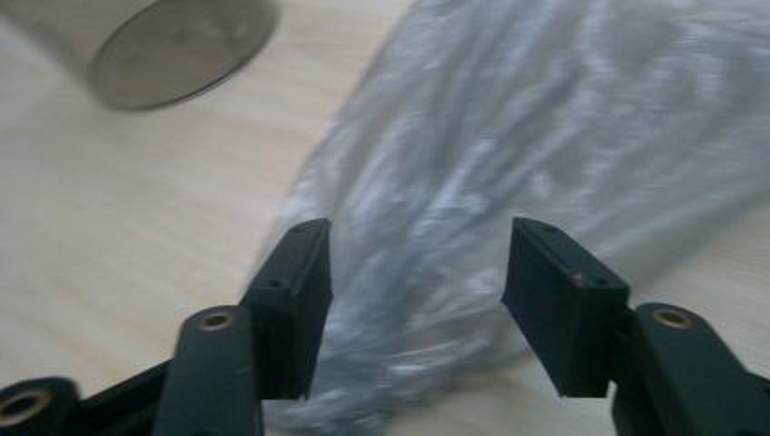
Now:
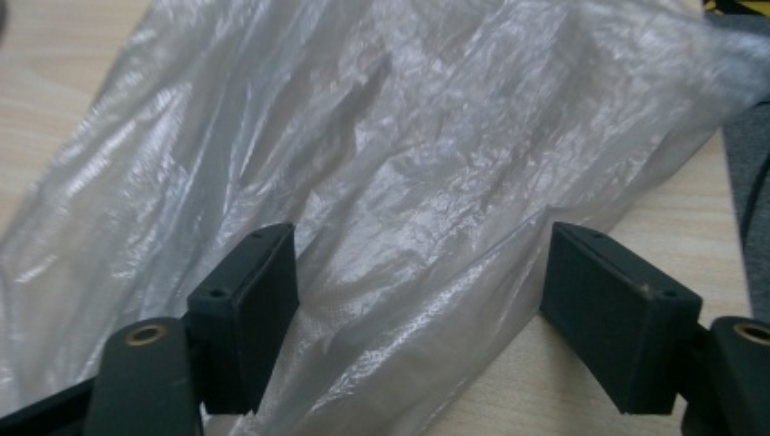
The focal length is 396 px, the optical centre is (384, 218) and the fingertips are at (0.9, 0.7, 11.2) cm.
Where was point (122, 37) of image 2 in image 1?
[378, 35]
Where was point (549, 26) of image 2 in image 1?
[721, 58]
